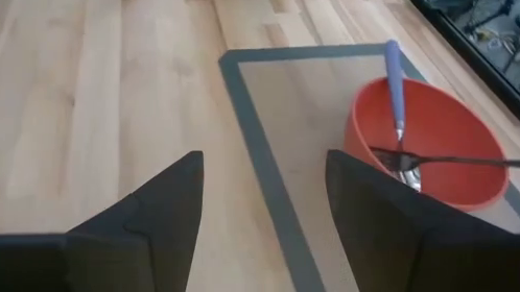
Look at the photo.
For a narrow frame that holds only half the photo, right or left, which half should go in so the blue-handled utensil at <393, 88> is excluded?
Left.

Would shoving the blue-handled utensil at <393, 88> rightward bring it closer to the middle of the picture?
No.

